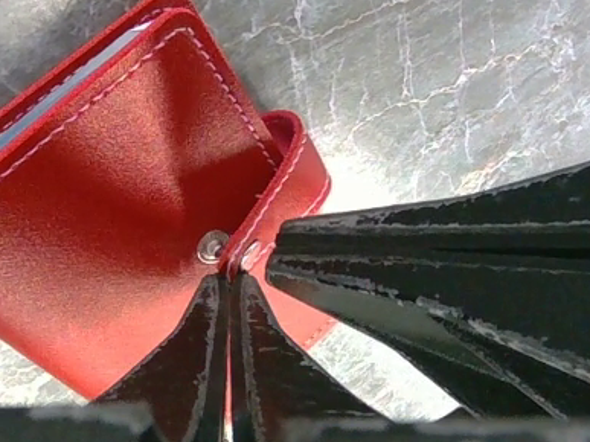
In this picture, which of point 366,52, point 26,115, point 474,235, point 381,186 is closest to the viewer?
point 474,235

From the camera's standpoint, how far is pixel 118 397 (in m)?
0.083

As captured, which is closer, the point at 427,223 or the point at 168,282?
the point at 427,223

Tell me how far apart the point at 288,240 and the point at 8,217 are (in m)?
0.052

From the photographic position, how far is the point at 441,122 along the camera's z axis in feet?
0.657

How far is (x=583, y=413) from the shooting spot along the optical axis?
0.329 ft

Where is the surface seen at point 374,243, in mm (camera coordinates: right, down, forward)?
(13, 4, 113)

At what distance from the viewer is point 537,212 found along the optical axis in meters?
0.096

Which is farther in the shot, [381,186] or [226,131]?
[381,186]

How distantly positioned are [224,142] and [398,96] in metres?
0.067

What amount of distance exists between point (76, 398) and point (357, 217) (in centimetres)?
10.3

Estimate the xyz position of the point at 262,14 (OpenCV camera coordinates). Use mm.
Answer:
(-8, -47, 150)

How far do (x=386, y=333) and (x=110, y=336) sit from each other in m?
0.061

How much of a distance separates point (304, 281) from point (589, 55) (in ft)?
0.508

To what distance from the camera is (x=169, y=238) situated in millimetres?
139

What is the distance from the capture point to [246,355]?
0.098 m

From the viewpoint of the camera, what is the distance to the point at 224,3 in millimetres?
143

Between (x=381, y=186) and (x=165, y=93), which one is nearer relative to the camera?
(x=165, y=93)

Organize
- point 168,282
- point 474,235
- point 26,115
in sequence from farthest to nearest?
point 168,282, point 26,115, point 474,235

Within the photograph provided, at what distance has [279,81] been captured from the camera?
161 mm

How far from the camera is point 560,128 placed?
23.5 cm

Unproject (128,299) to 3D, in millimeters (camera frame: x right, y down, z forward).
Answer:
(-36, 17, 140)

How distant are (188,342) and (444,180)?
0.435 feet
